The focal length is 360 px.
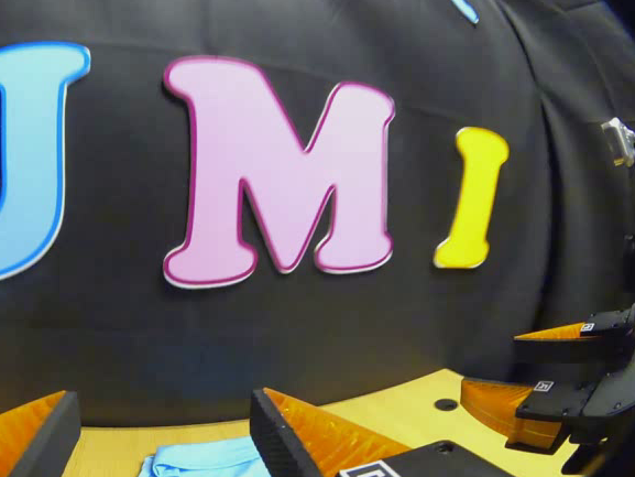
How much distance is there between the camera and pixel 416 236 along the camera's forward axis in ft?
1.85

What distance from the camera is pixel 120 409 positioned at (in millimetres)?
398

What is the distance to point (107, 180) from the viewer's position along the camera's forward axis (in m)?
0.32

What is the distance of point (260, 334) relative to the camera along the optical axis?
18.08 inches

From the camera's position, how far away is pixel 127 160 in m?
0.33

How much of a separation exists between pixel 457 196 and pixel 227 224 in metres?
0.43

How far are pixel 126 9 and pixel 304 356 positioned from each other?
0.60 m

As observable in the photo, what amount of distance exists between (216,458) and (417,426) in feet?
1.18

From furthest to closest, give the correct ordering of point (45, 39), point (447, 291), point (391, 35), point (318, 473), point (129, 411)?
point (447, 291)
point (391, 35)
point (129, 411)
point (45, 39)
point (318, 473)

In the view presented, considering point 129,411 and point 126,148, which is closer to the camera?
point 126,148

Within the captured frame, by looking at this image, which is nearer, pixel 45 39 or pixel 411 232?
pixel 45 39

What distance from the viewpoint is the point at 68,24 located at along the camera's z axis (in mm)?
271

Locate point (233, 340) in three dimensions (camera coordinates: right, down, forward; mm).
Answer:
(-104, 155, 443)

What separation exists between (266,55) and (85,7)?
24.5 cm

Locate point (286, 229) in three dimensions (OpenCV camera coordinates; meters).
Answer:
(-0.038, -0.012, 0.434)

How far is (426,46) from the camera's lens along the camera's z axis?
55.3 centimetres

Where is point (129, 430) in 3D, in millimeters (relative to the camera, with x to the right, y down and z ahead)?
(-268, 364, 437)

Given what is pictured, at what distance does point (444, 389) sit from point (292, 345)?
17.20 inches

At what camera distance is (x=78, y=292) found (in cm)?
32.3

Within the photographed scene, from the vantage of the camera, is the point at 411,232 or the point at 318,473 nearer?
the point at 318,473

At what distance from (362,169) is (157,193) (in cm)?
27.7

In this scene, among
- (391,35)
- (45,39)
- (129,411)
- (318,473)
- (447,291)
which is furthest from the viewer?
(447,291)

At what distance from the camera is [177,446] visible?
41.8cm
